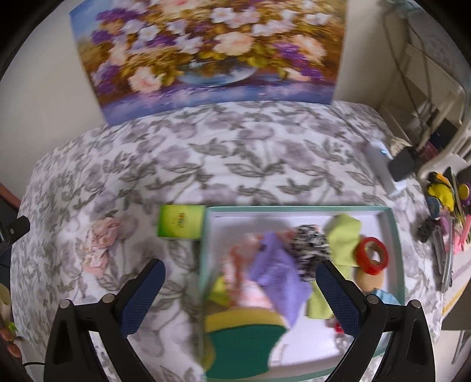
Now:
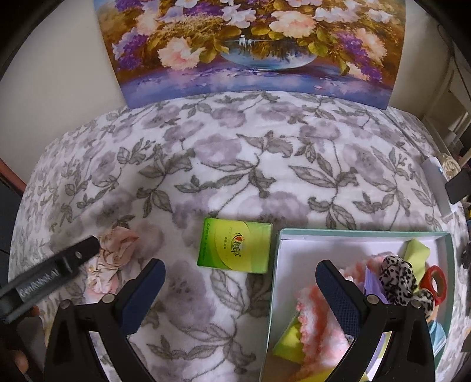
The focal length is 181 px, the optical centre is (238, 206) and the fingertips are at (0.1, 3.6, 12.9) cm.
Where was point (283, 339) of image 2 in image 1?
[214, 287]
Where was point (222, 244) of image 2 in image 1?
[172, 221]
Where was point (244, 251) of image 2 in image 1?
[186, 224]
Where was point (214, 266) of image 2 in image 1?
[167, 236]
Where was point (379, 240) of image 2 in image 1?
[300, 215]
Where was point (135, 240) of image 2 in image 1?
[118, 225]
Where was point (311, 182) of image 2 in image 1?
[242, 174]
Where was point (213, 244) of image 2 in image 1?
[167, 222]
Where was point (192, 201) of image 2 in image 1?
[156, 195]
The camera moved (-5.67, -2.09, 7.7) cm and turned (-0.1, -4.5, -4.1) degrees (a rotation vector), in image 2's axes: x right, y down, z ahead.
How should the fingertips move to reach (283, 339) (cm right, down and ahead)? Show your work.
In image 1: (214, 287)
Lens distortion: too large to triangulate
Estimated depth: about 11.9 cm
Right of the camera: about 3.8 cm
Down from the camera: about 11.1 cm
Offset = (right, down, depth) - fingertips = (3.8, 11.1, 11.9) - (0.1, 3.6, 12.9) = (3.7, 7.5, -1.0) cm
Would closing now pinch that exact spot? no
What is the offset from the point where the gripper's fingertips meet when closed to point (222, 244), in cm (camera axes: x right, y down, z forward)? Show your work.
In image 1: (172, 221)
Lens distortion: too large to triangulate
Estimated depth: about 15.7 cm
Right of the camera = (x - centre x) * depth / focal length = (222 - 238) * 15.7 / 181 = -1.4 cm
Down from the camera = (y - centre y) * depth / focal length = (244 - 206) * 15.7 / 181 = 3.3 cm
Offset = (right, down, depth) - fingertips = (-1.4, 3.3, 15.7) - (0.1, 3.6, 12.9) = (-1.5, -0.3, 2.8) cm
Would closing now pinch that exact spot? no
